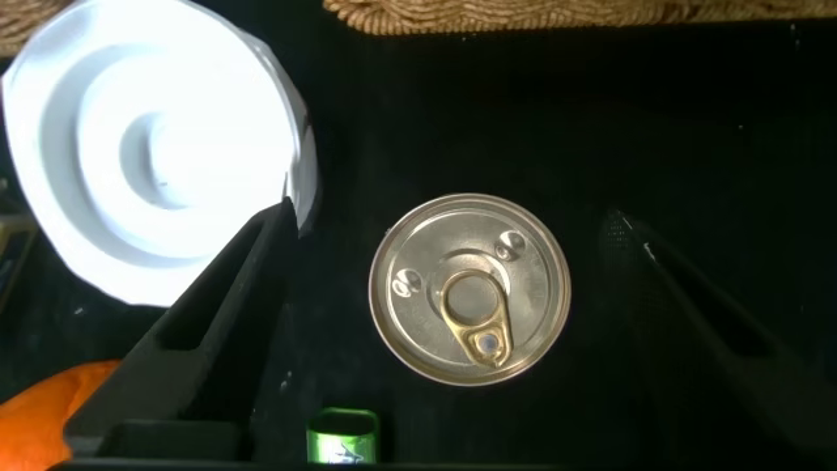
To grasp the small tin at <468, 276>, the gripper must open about 7 cm.
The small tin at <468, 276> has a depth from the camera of 14 cm.
